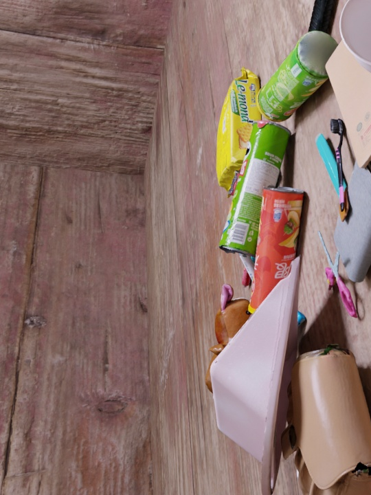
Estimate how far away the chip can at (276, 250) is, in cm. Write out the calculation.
Edges: (270, 188), (254, 312)
Physical span across the view ≈ 20.9 cm
Span in pixels = √((270 − 254)² + (312 − 188)²) = 125 px
Focal length ≈ 630 px
Distance from the camera = focal length × physical span ÷ span in pixels = 630 × 20.9 ÷ 125 = 105.3 cm
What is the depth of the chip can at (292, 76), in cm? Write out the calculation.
Edges: (330, 35), (265, 119)
Physical span across the view ≈ 16.8 cm
Span in pixels = √((330 − 265)² + (119 − 35)²) = 106 px
Distance from the camera = focal length × physical span ÷ span in pixels = 630 × 16.8 ÷ 106 = 99.8 cm
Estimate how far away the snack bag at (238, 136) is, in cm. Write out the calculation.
Edges: (258, 76), (219, 184)
Physical span across the view ≈ 25.0 cm
Span in pixels = √((258 − 219)² + (184 − 76)²) = 115 px
Distance from the camera = focal length × physical span ÷ span in pixels = 630 × 25.0 ÷ 115 = 137.0 cm
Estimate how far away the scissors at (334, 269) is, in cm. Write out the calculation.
Edges: (320, 232), (347, 313)
Physical span across the view ≈ 11.4 cm
Span in pixels = √((347 − 320)² + (313 − 232)²) = 85 px
Distance from the camera = focal length × physical span ÷ span in pixels = 630 × 11.4 ÷ 85 = 84.5 cm
